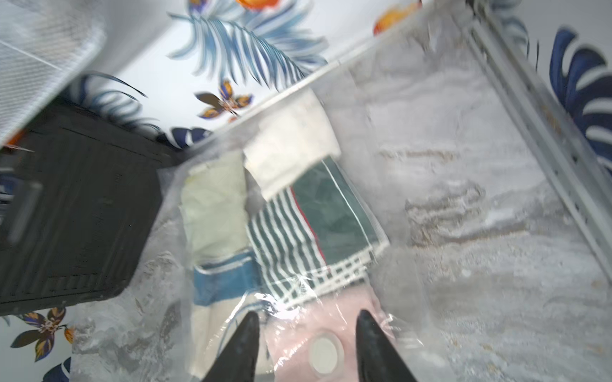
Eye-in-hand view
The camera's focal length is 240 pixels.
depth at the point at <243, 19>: 40.4 cm
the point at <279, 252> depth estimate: 43.4 cm
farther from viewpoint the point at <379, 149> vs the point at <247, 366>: the point at <379, 149>
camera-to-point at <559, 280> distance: 28.2 cm
